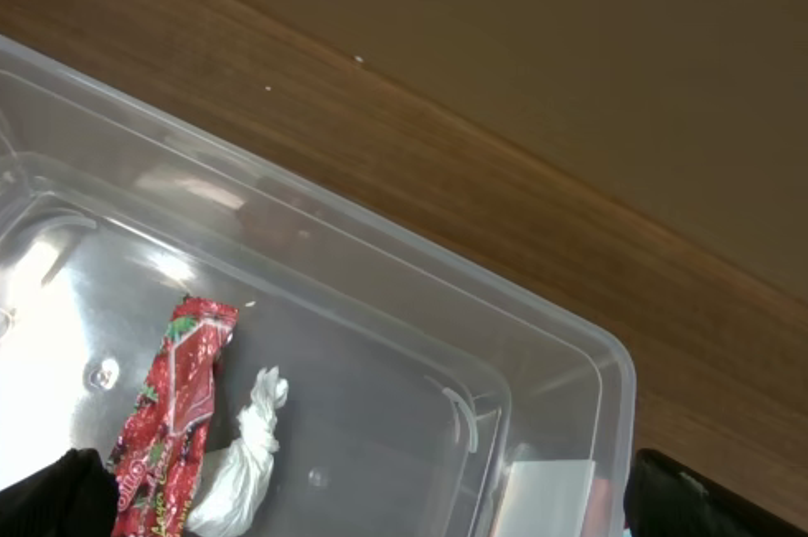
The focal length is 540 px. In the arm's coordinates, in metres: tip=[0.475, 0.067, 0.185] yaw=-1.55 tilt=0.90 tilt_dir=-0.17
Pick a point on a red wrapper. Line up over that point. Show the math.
Red wrapper: pixel (157, 455)
Going straight down, the gripper lands at: (278, 511)
Offset right in the picture: about -0.058 m
Offset up in the picture: about 0.021 m
Picture right, in the arm's axes = (cos(yaw), sin(yaw)) = (cos(-1.55), sin(-1.55)) = (0.021, -1.000)
Picture up, in the arm's axes = (-sin(yaw), cos(yaw)) = (1.000, 0.021)
Move = offset right * picture right + offset up * picture up = -0.058 * (0.021, -1.000) + 0.021 * (1.000, 0.021) = (0.020, 0.058) m
Target = tip + move = (0.475, 0.067) + (0.020, 0.058) = (0.495, 0.125) m
Distance to move = sqrt(0.020^2 + 0.058^2) = 0.061 m
Already lined up (within 0.02 m)? 0.061 >= 0.02, so no
